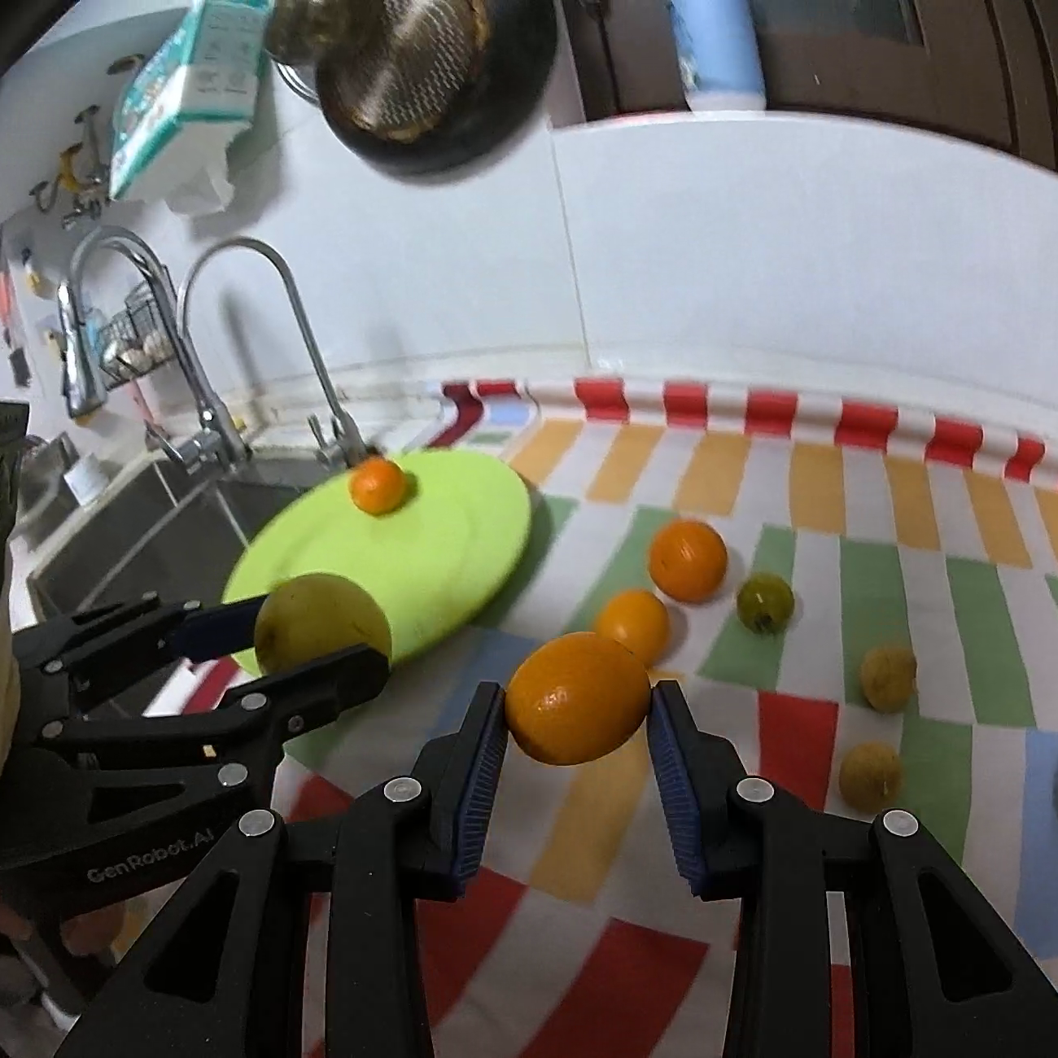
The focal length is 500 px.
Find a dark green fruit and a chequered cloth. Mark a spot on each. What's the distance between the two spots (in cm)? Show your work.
Dark green fruit: pixel (765, 602), depth ~ 21.6 cm
Chequered cloth: pixel (935, 587), depth ~ 22.6 cm
Offset across the image ~ 11.3 cm
Depth offset = 22.6 - 21.6 = 1.0 cm
Total distance = sqrt(offset across the image**2 + depth offset**2) = sqrt(11.3**2 + 1.0**2) = 11.3 cm
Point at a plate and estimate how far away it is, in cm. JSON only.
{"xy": [439, 561], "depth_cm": 29.8}
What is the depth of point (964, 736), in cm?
16.2
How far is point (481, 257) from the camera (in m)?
0.367
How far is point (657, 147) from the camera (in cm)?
25.8
